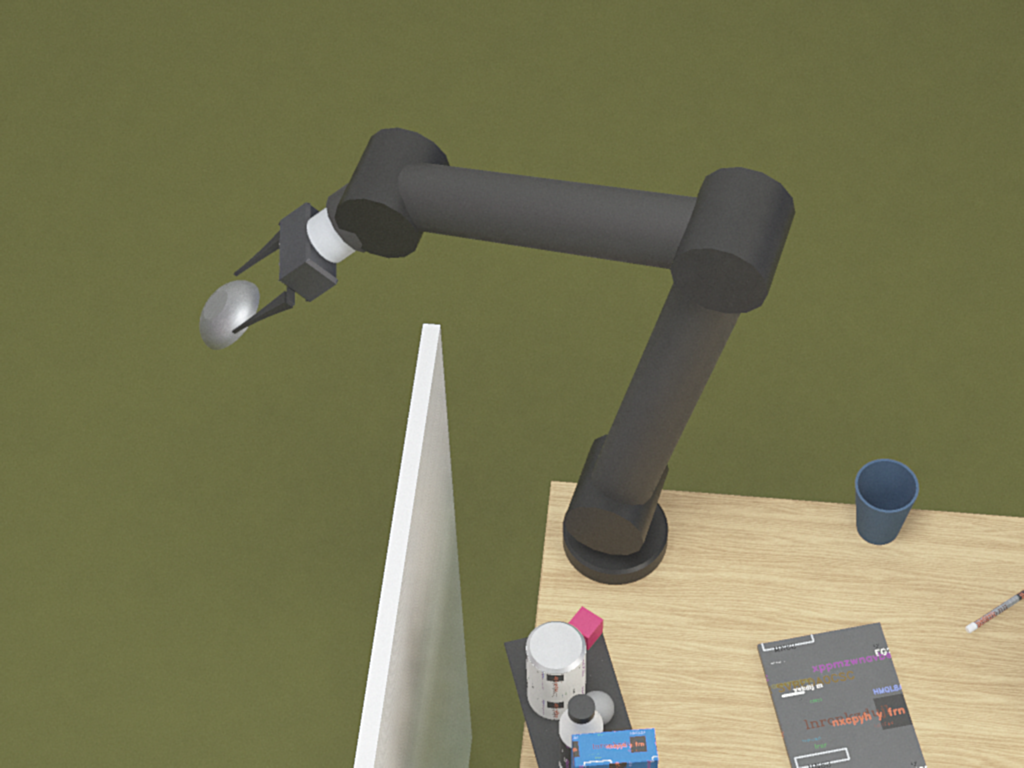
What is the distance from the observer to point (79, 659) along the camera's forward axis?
3.714 metres

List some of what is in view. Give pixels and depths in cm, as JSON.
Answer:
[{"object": "bowl", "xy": [227, 313], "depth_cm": 269.7}, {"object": "block", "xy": [588, 625], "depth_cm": 259.2}]

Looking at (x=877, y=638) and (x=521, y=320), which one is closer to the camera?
(x=877, y=638)

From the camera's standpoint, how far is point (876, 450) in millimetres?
3918

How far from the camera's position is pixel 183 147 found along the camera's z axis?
434.7cm

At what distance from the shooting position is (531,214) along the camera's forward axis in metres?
2.424

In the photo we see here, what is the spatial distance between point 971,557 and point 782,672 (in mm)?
303

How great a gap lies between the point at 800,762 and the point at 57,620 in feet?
5.060

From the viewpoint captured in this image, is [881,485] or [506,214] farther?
[881,485]

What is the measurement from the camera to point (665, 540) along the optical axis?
2840 millimetres

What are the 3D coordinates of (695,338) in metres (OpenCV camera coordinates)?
(0.197, -0.049, 2.400)

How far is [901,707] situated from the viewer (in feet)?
8.941

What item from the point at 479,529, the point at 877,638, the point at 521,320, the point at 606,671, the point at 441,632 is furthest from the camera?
the point at 521,320

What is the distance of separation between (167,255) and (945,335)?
4.743 ft

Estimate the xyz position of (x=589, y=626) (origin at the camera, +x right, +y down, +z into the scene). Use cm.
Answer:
(9.0, 28.1, 259.1)

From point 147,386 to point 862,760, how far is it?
177.6 cm

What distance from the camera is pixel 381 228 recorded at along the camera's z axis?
2.566 m

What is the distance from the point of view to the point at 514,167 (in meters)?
4.302
